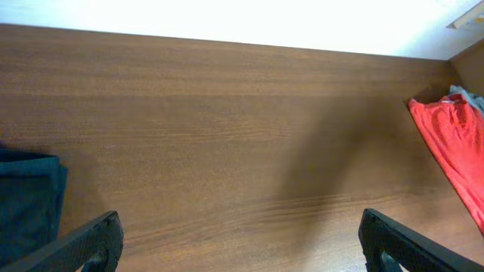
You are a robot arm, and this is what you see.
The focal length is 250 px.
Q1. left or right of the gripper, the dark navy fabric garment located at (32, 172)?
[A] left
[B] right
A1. A

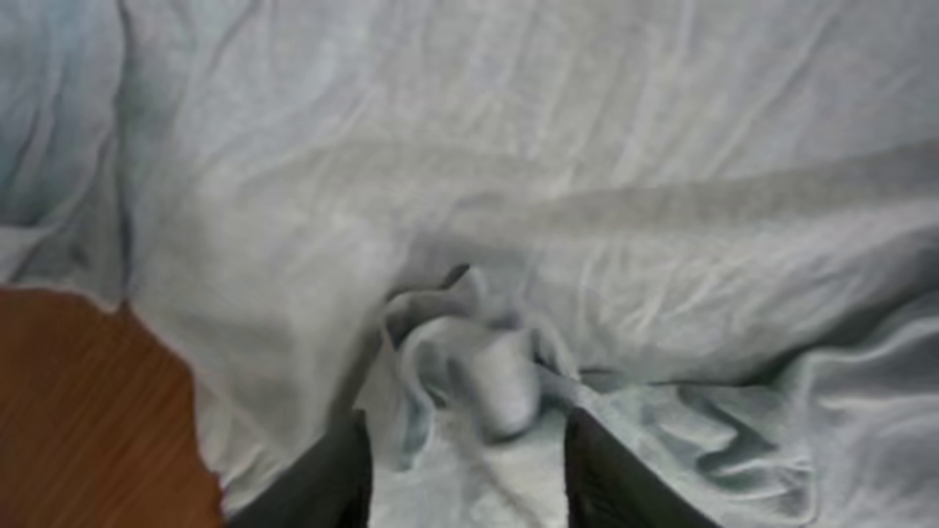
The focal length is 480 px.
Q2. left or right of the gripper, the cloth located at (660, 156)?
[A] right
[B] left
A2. A

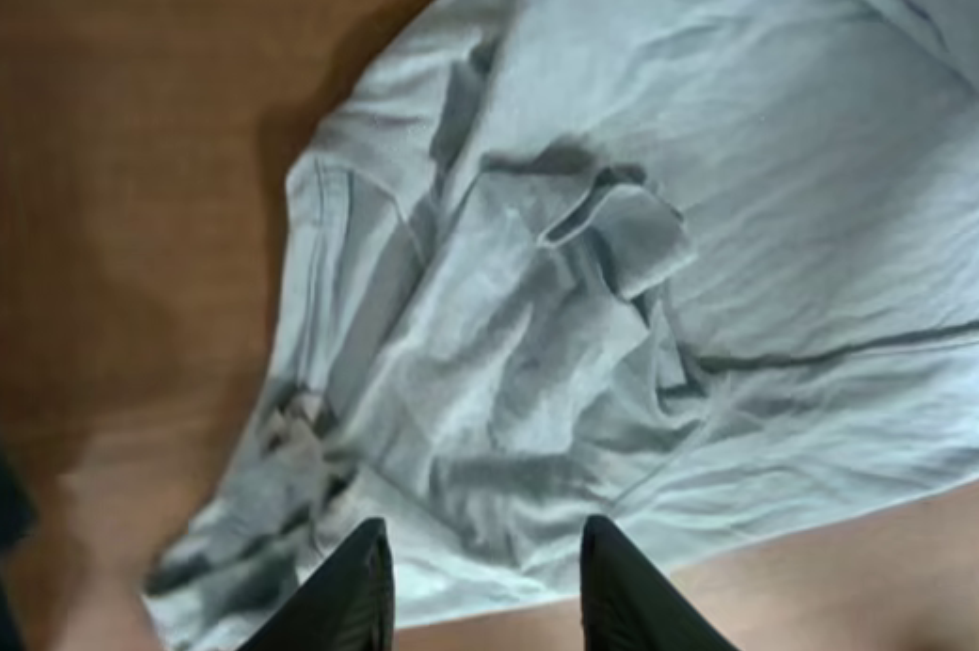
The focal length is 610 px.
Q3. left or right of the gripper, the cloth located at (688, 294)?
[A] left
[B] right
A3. B

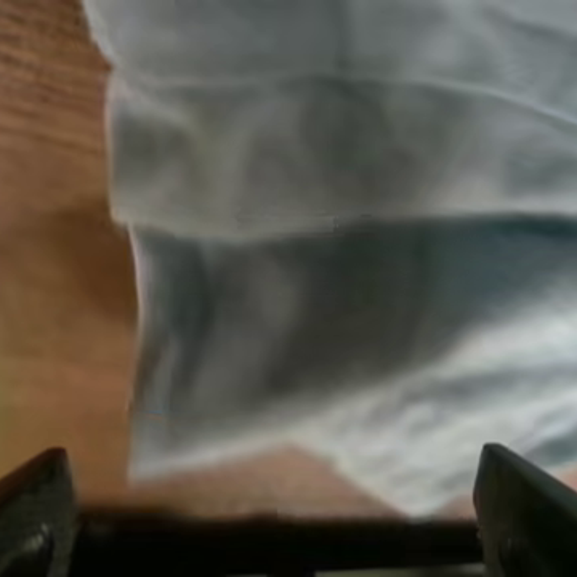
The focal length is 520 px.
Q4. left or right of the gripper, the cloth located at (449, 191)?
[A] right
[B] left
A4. A

